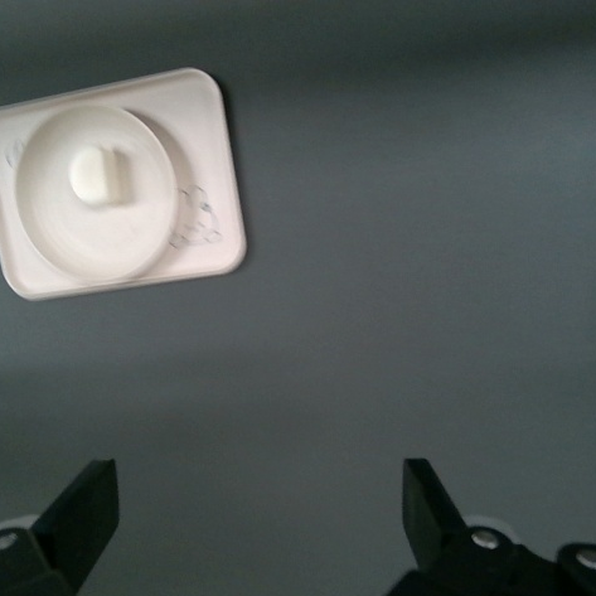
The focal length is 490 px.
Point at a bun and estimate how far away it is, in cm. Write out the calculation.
Pixel: (103, 174)
Edge pixels: (96, 146), (96, 206)
Apparent size = 206 - 146 = 60 px
Physical size ≈ 6.2 cm
Depth = focal length * physical size / apparent size = 490 * 6.2 / 60 = 50.6 cm
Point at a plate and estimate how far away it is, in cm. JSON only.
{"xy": [148, 246], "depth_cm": 55.8}
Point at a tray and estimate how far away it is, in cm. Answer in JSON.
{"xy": [223, 139], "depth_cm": 51.8}
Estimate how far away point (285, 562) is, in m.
0.61
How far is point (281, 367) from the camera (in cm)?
56.2
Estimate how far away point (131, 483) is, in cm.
62.1
